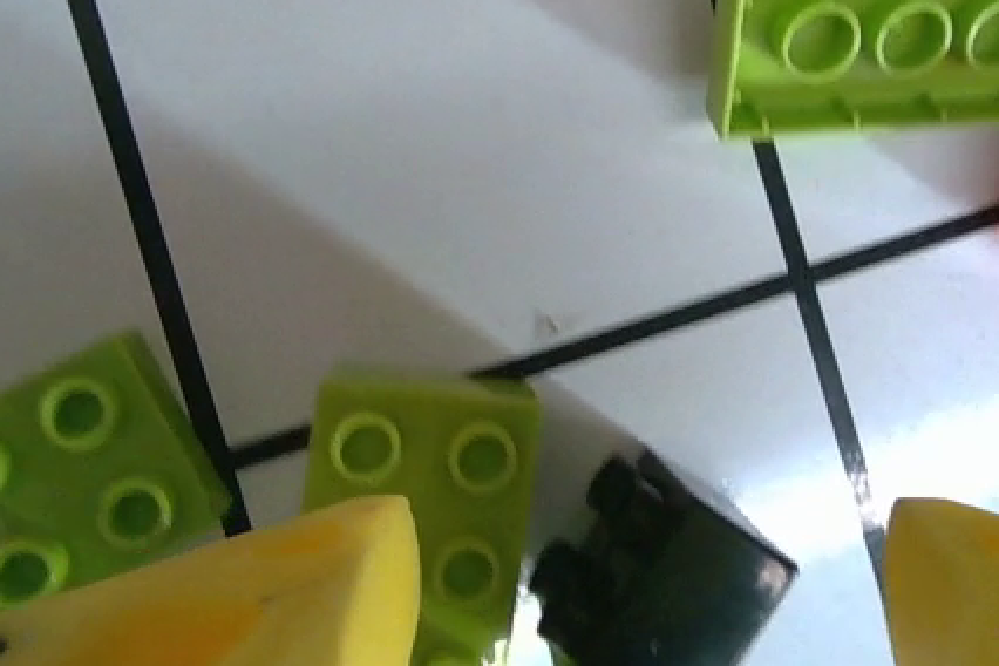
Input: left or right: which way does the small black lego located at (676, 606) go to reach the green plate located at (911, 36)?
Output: Right
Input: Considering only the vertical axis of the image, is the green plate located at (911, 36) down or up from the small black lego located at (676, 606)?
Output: Up
